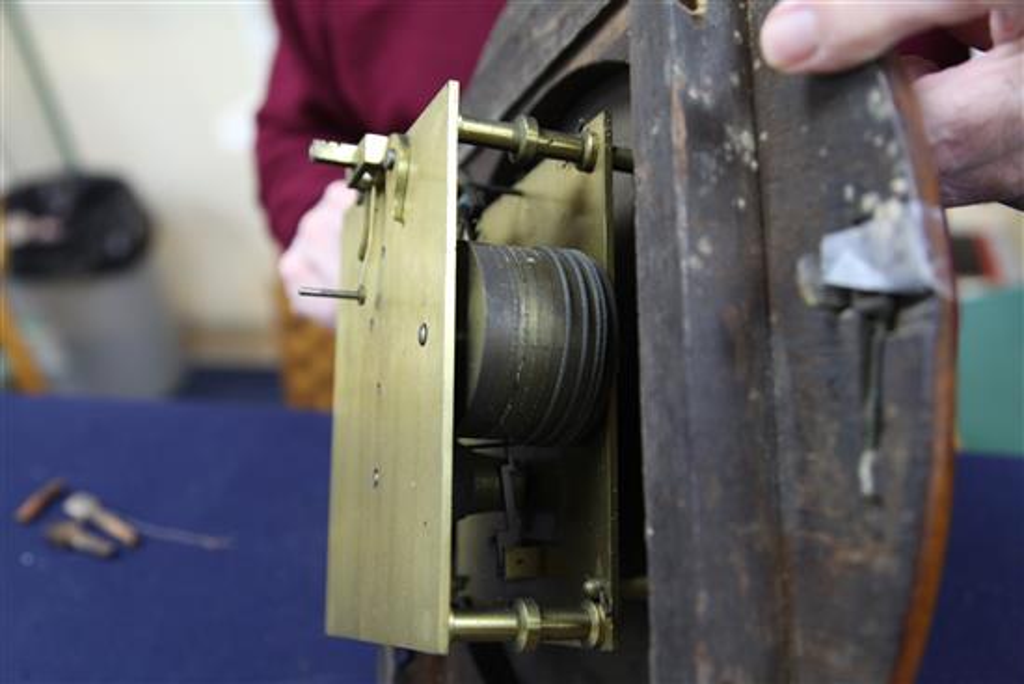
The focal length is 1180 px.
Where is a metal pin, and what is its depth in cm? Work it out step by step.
Position in the image: (334, 293)
Endpoints: (298, 289), (365, 295)
Apparent size = sqrt((365 - 298)^2 + (295 - 289)^2) = 67 px
Real size ≈ 1.9 cm
Depth = focal length * real size / apparent size = 1180 * 1.9 / 67 = 33.5 cm
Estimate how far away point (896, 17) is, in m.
0.23
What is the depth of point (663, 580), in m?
0.24
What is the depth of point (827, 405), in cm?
23.6
